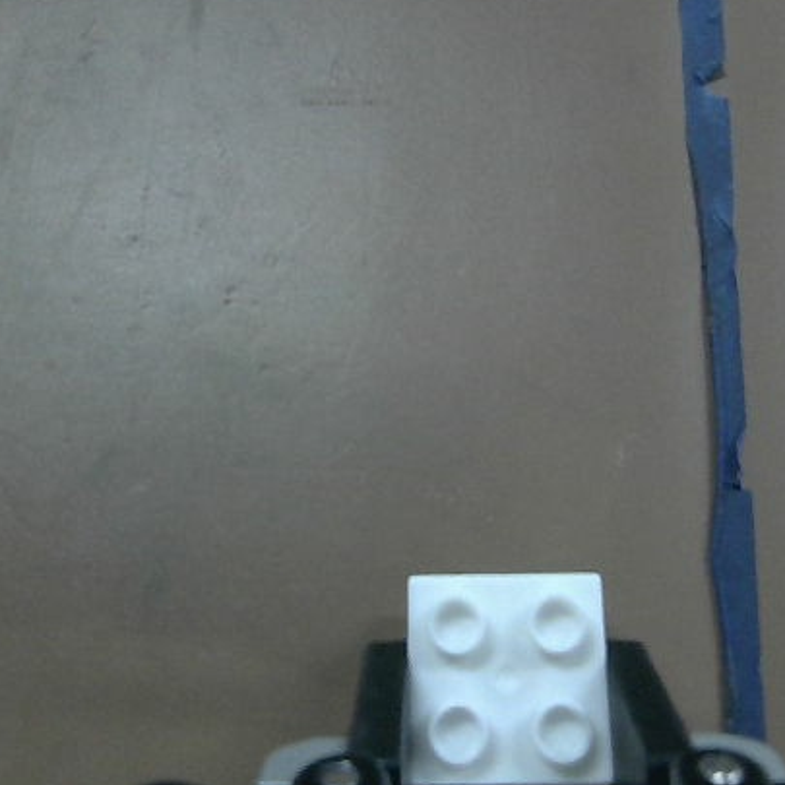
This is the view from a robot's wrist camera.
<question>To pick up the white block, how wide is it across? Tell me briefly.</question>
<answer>It measures about 3.1 centimeters.</answer>
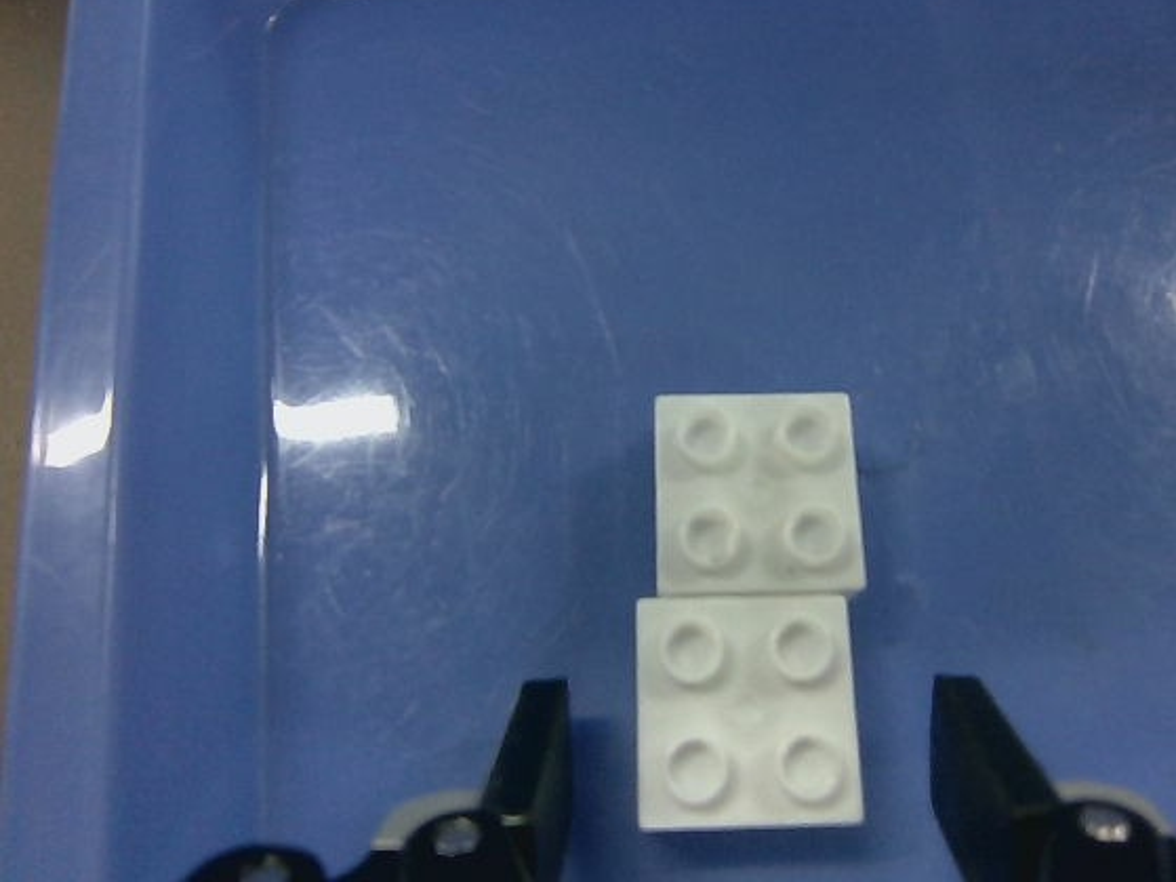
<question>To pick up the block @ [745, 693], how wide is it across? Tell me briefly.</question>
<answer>It measures about 3.2 centimeters.</answer>
